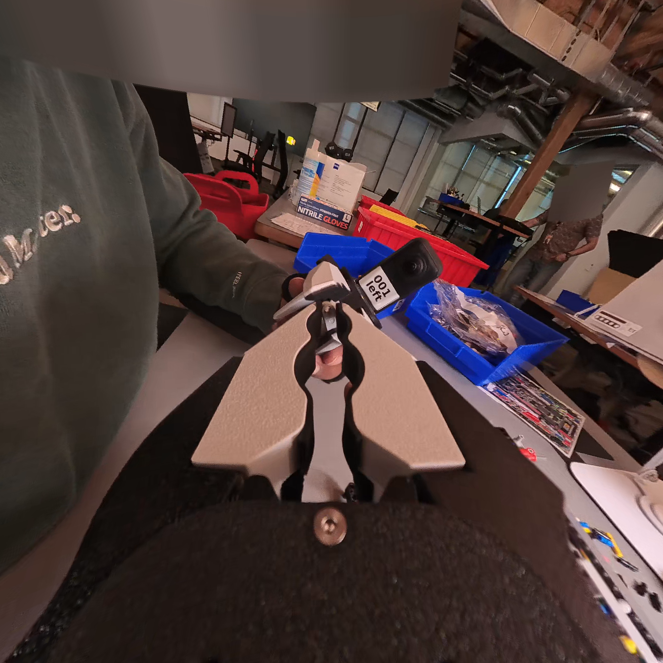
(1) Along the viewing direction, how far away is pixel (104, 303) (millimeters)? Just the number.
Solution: 207
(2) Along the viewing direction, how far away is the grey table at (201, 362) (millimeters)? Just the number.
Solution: 311
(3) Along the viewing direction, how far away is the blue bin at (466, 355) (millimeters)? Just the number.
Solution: 486
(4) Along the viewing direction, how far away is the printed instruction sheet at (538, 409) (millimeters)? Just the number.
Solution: 504
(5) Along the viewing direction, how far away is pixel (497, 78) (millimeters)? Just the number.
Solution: 4196
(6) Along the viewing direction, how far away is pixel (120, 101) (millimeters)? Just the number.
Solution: 243
